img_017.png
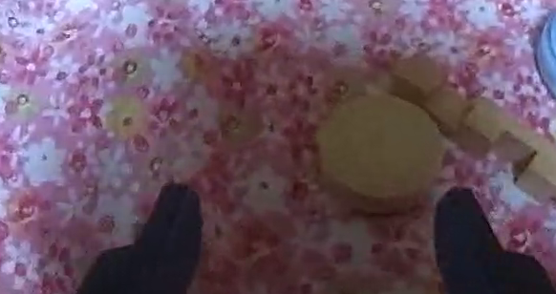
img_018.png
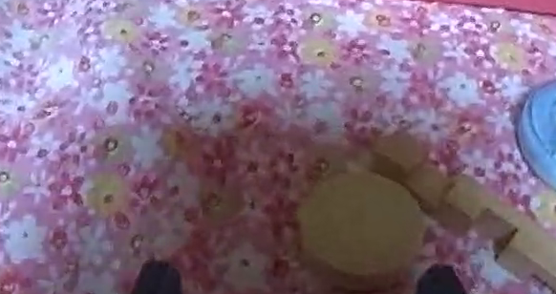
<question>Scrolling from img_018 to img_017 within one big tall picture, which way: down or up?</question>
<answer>down</answer>
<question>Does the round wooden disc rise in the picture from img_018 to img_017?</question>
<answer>yes</answer>
